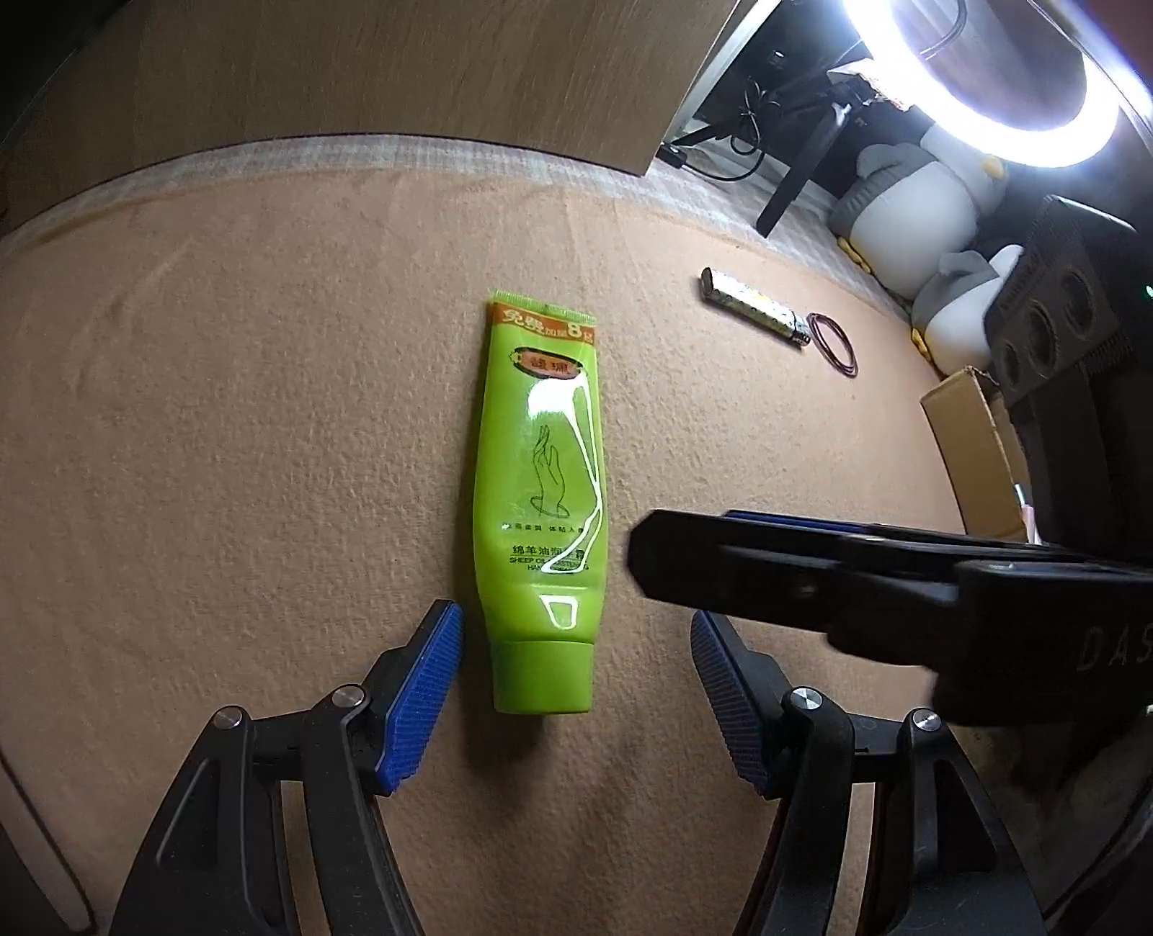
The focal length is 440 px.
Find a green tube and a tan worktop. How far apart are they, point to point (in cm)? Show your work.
Green tube: pixel (541, 497), depth ~ 13.5 cm
Tan worktop: pixel (217, 433), depth ~ 11.2 cm
Offset in the image plane ~ 11.3 cm
Depth offset = 13.5 - 11.2 = 2.3 cm
Distance = sqrt(offset in the image plane**2 + depth offset**2) = sqrt(11.3**2 + 2.3**2) = 11.5 cm
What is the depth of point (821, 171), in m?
0.397
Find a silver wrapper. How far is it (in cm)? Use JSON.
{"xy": [754, 307], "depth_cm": 23.2}
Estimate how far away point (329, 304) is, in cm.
14.3
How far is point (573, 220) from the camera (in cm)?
21.3
